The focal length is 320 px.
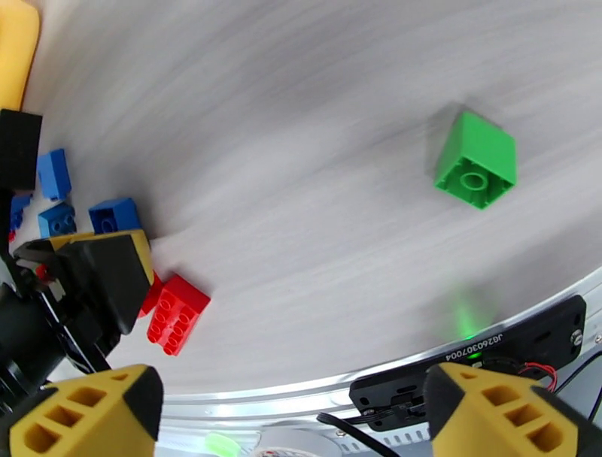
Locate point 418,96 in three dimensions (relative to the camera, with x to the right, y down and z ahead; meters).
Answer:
(0.058, -0.066, 0.135)

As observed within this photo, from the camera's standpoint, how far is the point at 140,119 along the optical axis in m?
0.173

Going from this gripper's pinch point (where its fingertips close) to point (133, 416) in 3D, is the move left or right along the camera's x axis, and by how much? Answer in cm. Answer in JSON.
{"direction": "left", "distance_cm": 4.9}

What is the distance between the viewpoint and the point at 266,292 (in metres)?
0.201

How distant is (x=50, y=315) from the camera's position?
0.364 feet

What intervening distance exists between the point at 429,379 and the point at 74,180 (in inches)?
10.68

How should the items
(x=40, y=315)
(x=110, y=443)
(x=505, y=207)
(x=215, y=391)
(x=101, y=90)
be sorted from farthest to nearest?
(x=215, y=391) → (x=101, y=90) → (x=505, y=207) → (x=40, y=315) → (x=110, y=443)

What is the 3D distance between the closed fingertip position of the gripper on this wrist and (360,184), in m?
0.106

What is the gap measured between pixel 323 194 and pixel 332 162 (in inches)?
0.70

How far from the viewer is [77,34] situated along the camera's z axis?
0.154 m

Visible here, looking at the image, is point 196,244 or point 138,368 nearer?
point 138,368

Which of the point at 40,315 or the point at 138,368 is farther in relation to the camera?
the point at 40,315

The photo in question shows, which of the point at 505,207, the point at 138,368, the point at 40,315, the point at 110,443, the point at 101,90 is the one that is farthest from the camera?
the point at 101,90

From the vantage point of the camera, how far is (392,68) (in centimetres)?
13.2

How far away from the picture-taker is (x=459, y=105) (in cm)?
13.1

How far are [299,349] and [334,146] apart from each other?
14.1 cm

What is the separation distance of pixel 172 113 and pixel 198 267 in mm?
102

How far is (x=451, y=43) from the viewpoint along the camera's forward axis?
0.119 meters

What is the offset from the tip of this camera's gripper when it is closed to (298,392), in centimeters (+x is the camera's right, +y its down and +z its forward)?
(-0.2, 8.3, 14.6)

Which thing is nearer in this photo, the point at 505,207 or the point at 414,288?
the point at 505,207

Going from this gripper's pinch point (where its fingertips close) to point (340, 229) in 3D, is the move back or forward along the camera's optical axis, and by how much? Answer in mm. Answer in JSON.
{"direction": "forward", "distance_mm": 82}

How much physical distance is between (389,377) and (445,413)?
0.469ft

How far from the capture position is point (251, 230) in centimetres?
18.5

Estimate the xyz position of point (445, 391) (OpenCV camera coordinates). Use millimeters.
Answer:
(44, 48, 78)

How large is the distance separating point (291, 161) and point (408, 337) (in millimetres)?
133

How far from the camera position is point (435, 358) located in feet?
0.643

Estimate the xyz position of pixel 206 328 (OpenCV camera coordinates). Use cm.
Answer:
(-7.0, 7.3, 22.9)
